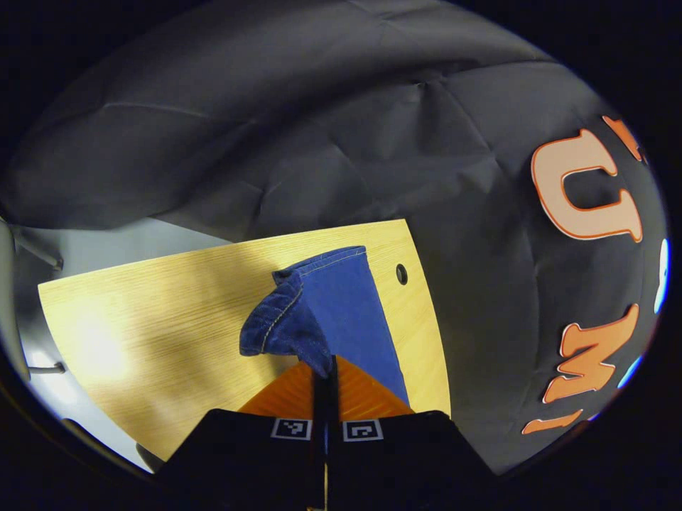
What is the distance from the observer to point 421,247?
624mm

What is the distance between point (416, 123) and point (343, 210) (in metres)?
0.386

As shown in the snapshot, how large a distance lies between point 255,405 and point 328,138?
658mm

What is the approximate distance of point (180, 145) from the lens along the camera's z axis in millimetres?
350

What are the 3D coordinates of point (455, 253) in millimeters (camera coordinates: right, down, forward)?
(302, -7, 548)

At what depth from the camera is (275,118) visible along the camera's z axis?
1.403 ft

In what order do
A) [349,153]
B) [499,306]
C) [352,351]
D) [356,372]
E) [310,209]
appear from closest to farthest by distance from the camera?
[356,372] → [352,351] → [499,306] → [349,153] → [310,209]

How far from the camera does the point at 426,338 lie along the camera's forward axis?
0.557 metres

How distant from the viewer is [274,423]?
0.189ft

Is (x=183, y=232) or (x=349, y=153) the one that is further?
(x=183, y=232)

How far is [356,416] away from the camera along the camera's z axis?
70 mm

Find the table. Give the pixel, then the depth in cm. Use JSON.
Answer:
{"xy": [156, 313], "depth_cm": 17.0}

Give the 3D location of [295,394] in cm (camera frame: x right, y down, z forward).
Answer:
(-2.0, 7.4, 8.6)

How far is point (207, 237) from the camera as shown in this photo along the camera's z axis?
34.98 inches

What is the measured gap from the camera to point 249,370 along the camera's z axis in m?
0.223

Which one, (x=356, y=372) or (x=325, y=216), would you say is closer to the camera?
(x=356, y=372)

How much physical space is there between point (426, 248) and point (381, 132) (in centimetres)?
38.3

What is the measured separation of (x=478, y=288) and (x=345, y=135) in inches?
22.80
